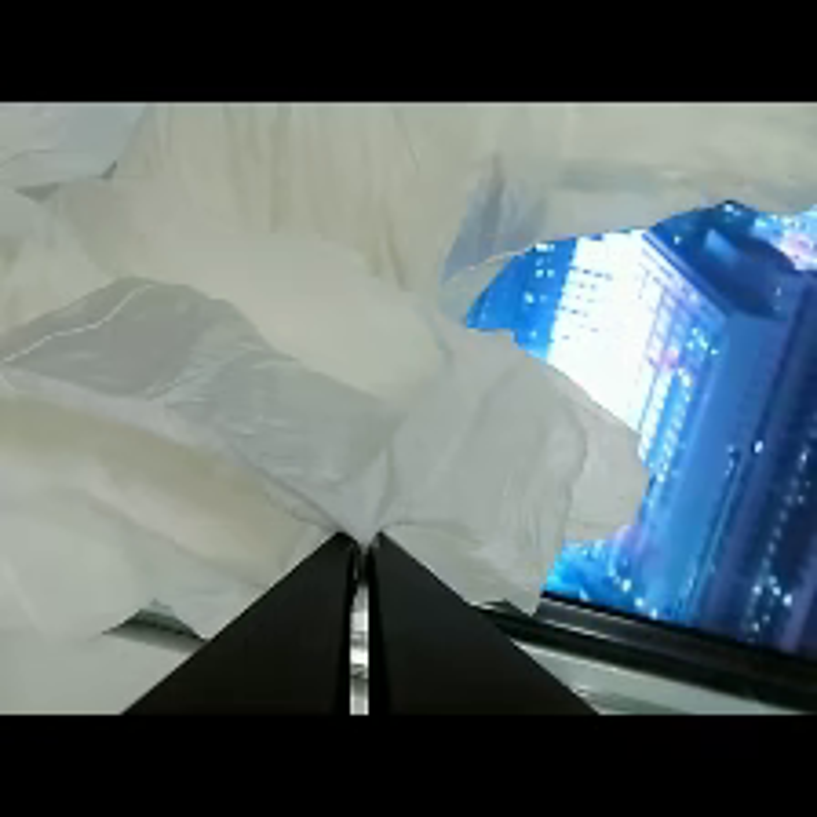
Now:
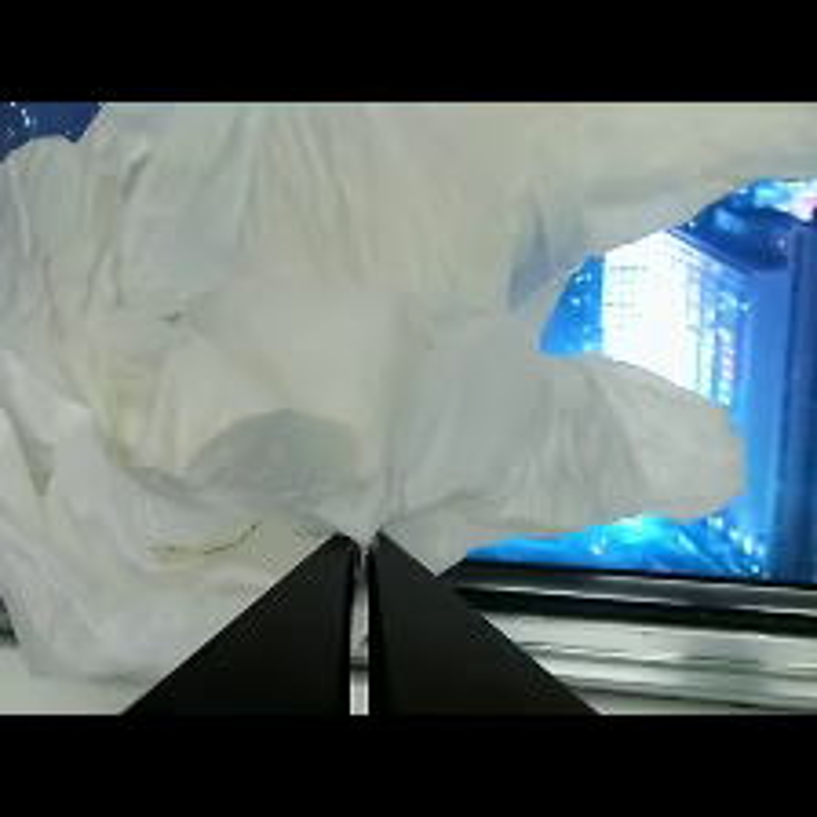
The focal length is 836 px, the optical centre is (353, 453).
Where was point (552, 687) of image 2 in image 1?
on the gripper
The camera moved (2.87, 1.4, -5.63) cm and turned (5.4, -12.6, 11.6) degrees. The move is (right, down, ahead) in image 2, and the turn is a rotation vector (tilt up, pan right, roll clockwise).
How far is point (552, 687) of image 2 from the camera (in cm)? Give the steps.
Same point in image 1: it moves with the camera, so can't triangulate
Depth by eye ≈ 14.7 cm
